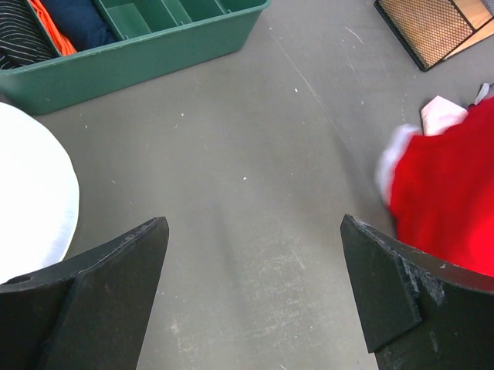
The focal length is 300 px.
Counting pixel columns from the left edge, does the green tray near [168, 36] come after the middle column?
Answer: no
If the image were mirrored left to right before planning, on which side, right or left, would the black garment near [25, 46] appear?
Answer: right
